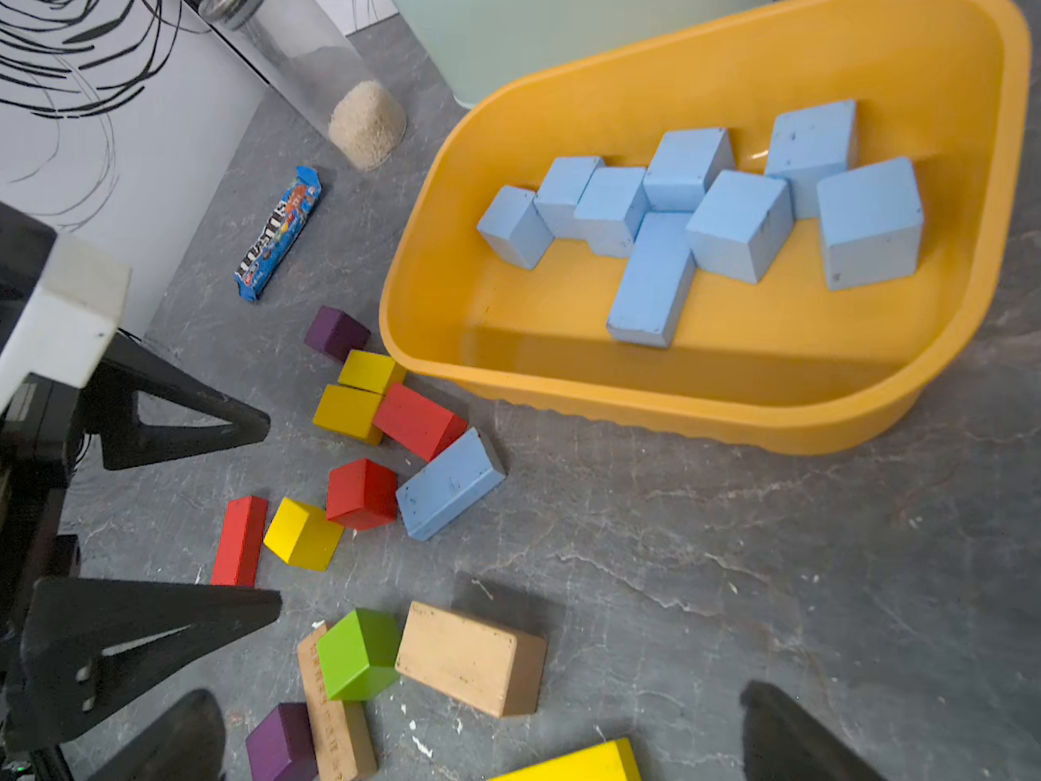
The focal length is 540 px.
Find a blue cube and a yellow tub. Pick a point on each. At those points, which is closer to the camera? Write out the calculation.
Blue cube: at (690, 158), depth ≈ 25.0 cm
Yellow tub: at (796, 367), depth ≈ 22.0 cm
Compare the depths: 22.0 < 25.0
Answer: yellow tub
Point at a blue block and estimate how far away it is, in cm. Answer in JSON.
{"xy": [871, 198], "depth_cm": 19.8}
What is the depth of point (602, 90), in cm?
27.1
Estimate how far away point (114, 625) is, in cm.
16.4
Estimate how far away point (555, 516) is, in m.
0.26
